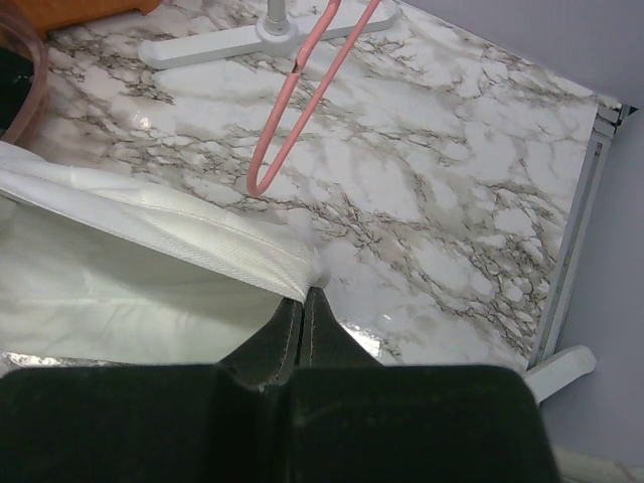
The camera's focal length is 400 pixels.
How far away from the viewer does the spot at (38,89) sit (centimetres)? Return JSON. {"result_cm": 39.7}
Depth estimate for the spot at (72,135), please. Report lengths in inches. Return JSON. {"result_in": 19.6}
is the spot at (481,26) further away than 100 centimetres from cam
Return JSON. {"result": false}
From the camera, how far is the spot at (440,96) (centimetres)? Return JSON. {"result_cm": 57.7}
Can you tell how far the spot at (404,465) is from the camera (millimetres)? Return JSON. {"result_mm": 29}
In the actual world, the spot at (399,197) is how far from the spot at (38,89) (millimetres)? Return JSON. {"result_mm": 422}
